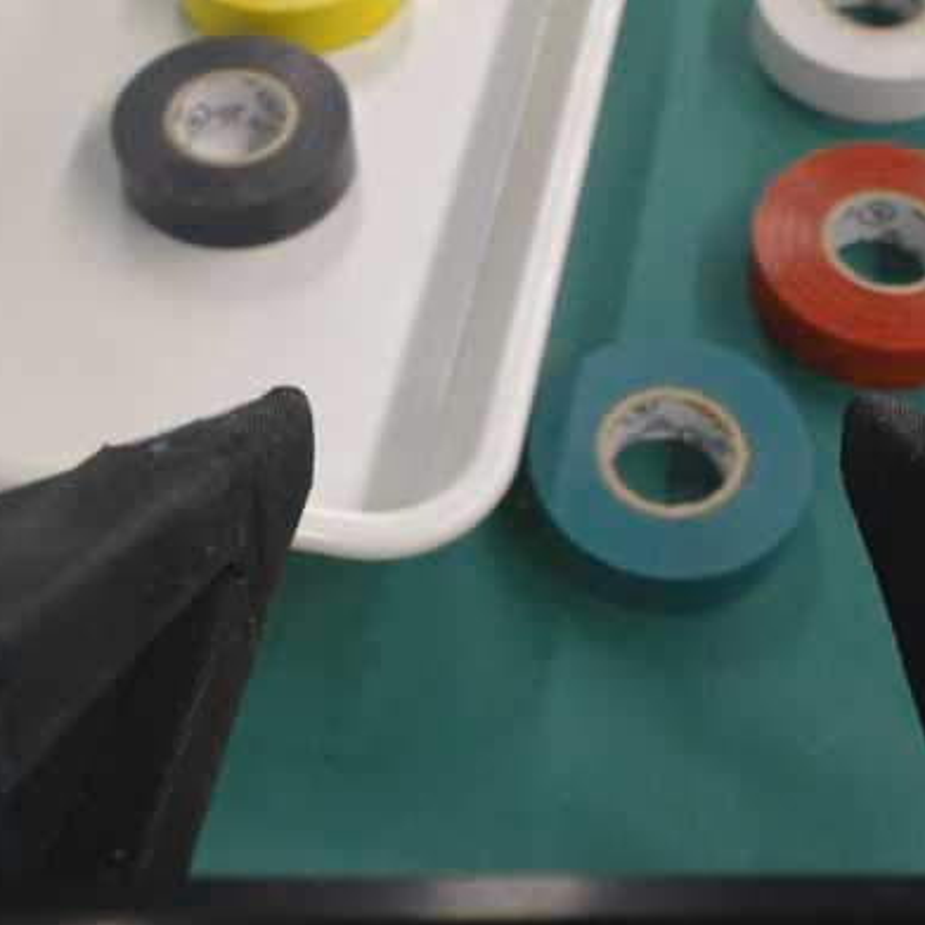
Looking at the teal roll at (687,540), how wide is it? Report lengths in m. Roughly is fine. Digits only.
0.07
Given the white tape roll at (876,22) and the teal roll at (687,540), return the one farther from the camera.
white tape roll
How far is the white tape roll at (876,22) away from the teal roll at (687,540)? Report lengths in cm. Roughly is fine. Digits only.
21
